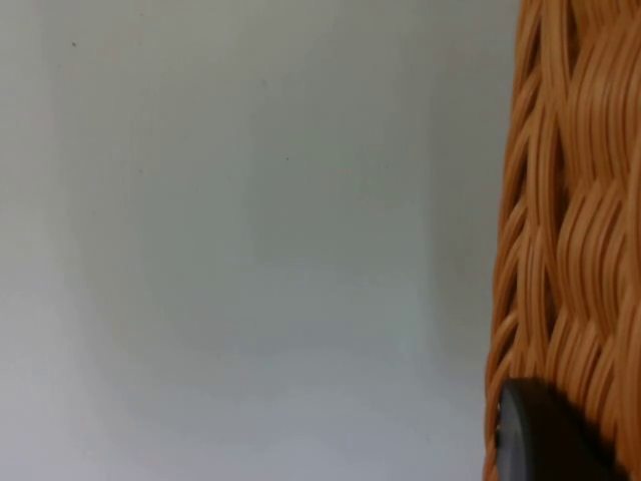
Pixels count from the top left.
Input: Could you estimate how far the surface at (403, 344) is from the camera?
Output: 28.8cm
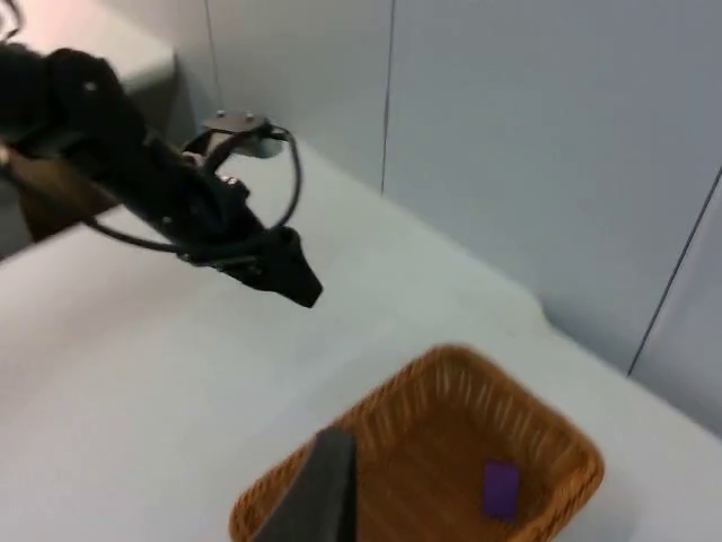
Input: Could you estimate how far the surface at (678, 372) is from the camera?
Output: 74.3cm
